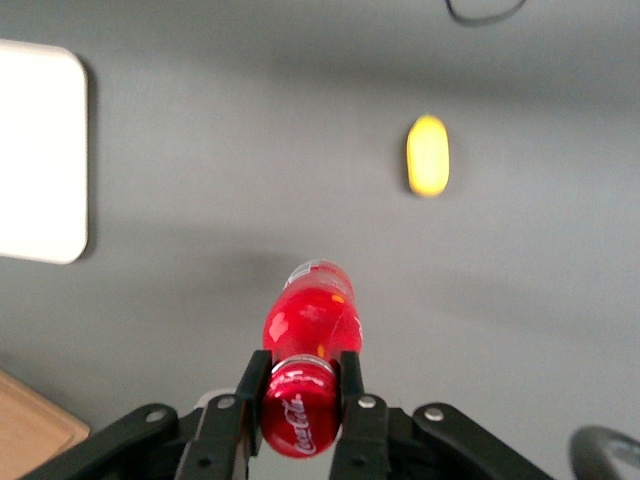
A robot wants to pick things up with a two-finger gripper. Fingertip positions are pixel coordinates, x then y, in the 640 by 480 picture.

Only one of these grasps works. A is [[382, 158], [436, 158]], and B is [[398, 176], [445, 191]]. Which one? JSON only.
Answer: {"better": "B", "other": "finger_hits_object"}

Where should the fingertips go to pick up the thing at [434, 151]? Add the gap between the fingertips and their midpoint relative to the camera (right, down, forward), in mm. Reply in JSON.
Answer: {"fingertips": [[397, 158], [451, 154]], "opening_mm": 63, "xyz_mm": [118, -99, 455]}

